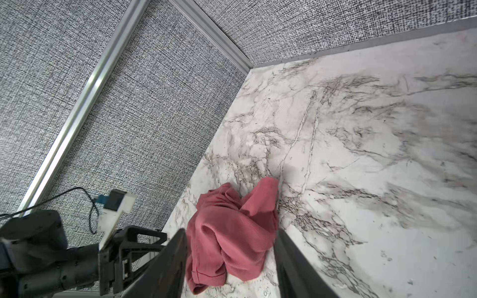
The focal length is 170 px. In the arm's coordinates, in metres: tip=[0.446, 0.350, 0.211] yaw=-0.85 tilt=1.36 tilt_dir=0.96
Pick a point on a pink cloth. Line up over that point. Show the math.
Pink cloth: pixel (232, 226)
Spot straight below the gripper: (355, 277)
Gap right in the image ≈ -0.128 m
Gap up in the image ≈ 0.070 m
Image right, in the arm's axes = (cos(yaw), sin(yaw)) = (cos(-0.85), sin(-0.85)) = (0.660, -0.751)
Image up, in the arm's axes = (-sin(yaw), cos(yaw)) = (0.751, 0.660)
Move = gap right × image right + gap up × image up = -0.128 × (0.660, -0.751) + 0.070 × (0.751, 0.660) = (-0.032, 0.142) m
Goal = tip + move = (0.446, 0.350) + (-0.032, 0.142) = (0.414, 0.492) m
Distance to move = √((-0.032)² + 0.142²) = 0.146 m
Already lined up (within 0.02 m)? 0.146 ≥ 0.02, so no
